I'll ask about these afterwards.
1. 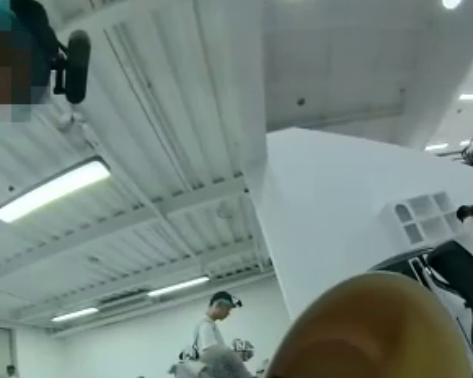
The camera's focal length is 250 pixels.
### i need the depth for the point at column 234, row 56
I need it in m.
About 1.52 m from the camera.

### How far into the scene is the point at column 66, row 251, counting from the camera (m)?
Estimated at 2.71 m.

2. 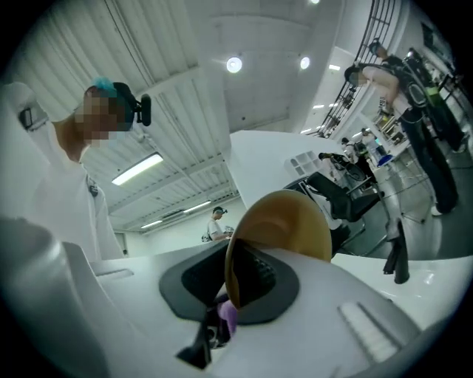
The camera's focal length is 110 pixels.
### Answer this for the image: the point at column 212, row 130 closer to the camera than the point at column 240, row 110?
yes

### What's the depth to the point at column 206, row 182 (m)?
Approximately 3.75 m.

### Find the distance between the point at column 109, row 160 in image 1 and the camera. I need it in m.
It's roughly 2.01 m from the lens.

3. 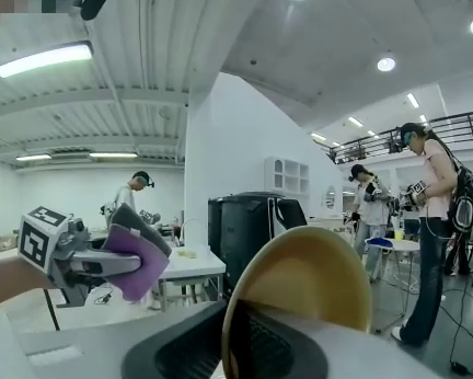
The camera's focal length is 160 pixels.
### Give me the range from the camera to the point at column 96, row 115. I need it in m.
2.43 m.

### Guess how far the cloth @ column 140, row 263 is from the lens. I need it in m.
Its depth is about 0.21 m.

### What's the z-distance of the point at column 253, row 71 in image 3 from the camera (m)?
The camera is 5.18 m from the point at column 253, row 71 in image 3.

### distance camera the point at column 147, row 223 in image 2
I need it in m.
About 4.14 m from the camera.

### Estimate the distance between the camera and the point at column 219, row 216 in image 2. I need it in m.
The depth is 2.14 m.

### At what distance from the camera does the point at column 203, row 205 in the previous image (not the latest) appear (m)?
4.38 m, roughly.

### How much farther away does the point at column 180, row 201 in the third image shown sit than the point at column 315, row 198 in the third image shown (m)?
It's 1.10 m deeper.

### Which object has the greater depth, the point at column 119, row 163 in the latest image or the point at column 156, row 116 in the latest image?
I'd go with the point at column 119, row 163 in the latest image.

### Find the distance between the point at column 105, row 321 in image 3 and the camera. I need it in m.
1.11 m from the camera.

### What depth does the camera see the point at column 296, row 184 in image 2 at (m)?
It's about 1.35 m away.

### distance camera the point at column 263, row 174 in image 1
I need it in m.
2.29 m from the camera.

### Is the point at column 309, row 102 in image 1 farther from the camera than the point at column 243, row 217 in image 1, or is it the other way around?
That's the point at column 309, row 102 in image 1.

